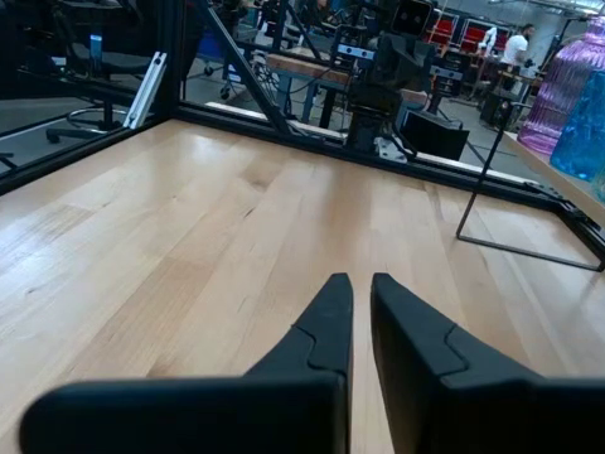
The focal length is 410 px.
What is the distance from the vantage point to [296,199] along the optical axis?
545 millimetres

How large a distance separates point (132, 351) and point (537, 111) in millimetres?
435

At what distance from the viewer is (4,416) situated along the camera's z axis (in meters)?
0.220

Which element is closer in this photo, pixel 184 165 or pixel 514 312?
pixel 514 312

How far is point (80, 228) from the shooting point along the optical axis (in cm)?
38.9

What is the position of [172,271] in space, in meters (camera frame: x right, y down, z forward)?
(-0.114, 0.039, 0.359)

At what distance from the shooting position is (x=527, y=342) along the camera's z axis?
0.366m

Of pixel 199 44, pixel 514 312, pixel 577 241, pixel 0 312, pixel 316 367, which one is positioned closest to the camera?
pixel 316 367

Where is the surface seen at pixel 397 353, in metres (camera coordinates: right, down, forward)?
(0.018, 0.024, 0.077)

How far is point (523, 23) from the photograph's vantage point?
8.872 ft

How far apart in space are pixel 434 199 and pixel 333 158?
7.77 inches

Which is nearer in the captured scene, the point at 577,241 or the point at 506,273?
the point at 506,273

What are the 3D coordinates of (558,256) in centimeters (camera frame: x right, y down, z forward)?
(35.6, 4.1, 55.0)

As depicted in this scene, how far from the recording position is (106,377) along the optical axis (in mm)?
252

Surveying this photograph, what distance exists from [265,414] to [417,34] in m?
0.583

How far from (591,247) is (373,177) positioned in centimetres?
35.1

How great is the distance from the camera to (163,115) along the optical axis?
0.746 m

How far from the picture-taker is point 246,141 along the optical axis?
72.3 cm

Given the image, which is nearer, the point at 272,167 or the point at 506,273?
the point at 506,273

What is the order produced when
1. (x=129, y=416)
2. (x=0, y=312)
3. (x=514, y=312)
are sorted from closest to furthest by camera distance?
(x=129, y=416) < (x=0, y=312) < (x=514, y=312)

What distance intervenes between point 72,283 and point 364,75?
0.514m

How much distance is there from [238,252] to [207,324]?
4.26 inches

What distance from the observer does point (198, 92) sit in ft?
2.667
